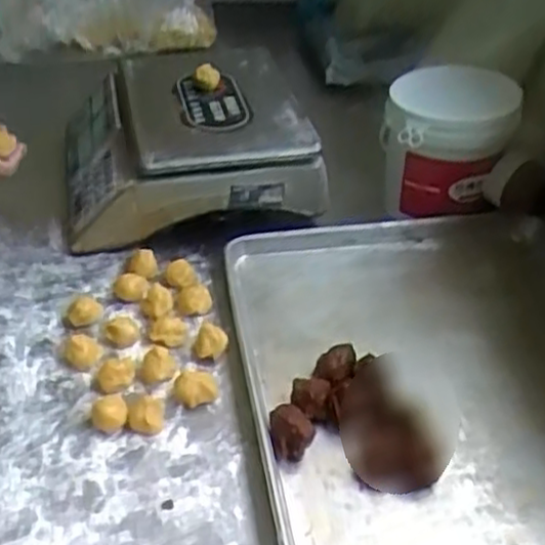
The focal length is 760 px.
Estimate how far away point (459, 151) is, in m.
0.879
